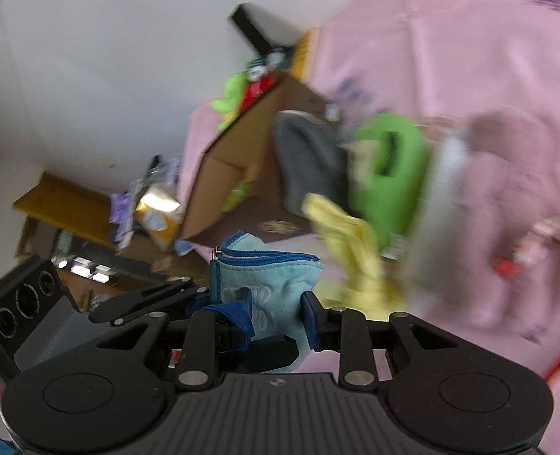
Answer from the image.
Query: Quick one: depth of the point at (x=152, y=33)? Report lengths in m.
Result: 0.631 m.
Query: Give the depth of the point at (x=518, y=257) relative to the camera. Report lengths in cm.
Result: 12.0 cm.
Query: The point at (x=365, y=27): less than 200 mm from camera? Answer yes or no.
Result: No.
